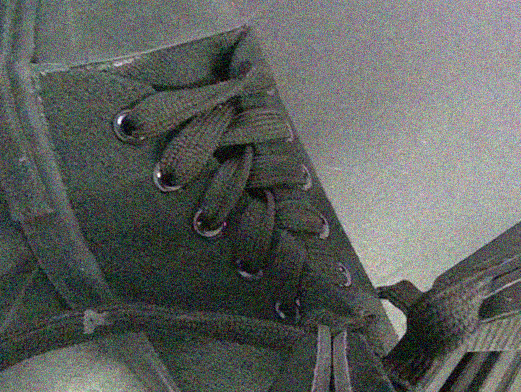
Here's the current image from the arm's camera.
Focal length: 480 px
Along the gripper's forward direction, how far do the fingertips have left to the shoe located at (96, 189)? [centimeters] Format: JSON {"value_cm": 4}
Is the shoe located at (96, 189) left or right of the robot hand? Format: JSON {"value": "left"}
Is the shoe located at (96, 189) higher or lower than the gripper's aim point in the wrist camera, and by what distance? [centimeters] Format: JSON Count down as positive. {"down_cm": -2}
